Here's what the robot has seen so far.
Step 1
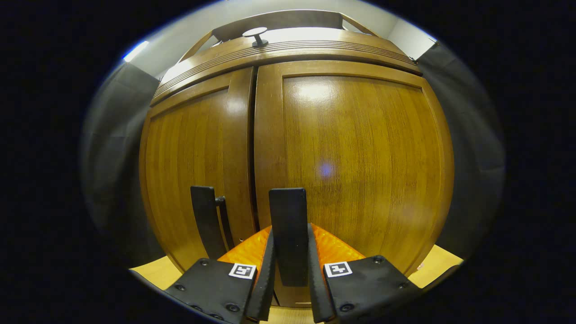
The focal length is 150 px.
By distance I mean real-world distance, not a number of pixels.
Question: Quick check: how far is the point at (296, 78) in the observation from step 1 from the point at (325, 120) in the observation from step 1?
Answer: Approximately 7.7 centimetres.

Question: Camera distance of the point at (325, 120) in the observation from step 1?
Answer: 14.9 centimetres.

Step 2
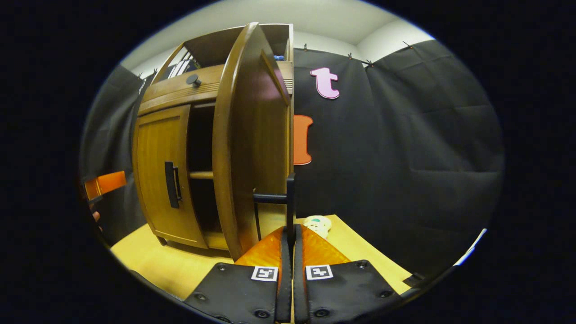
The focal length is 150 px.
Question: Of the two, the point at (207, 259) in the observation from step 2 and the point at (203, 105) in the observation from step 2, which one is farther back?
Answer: It's the point at (207, 259) in the observation from step 2.

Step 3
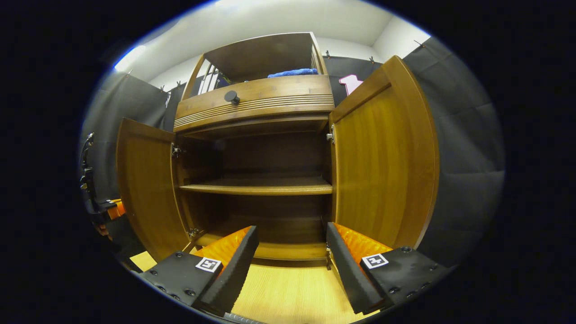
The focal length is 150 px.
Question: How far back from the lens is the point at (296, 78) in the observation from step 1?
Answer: 15.4 centimetres, roughly.

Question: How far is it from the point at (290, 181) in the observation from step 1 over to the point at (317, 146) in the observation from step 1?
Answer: Somewhere around 5.0 centimetres.

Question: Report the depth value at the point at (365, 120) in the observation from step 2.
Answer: Maybe 87.8 centimetres.

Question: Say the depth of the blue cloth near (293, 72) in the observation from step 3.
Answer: It's 42.4 centimetres away.

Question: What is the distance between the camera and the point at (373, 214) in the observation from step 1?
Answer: 13.9 centimetres, roughly.

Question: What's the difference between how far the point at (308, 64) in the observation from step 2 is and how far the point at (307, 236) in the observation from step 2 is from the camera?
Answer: About 69.4 centimetres further away.

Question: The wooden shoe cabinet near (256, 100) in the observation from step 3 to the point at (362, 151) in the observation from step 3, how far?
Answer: The distance is about 34.8 centimetres.

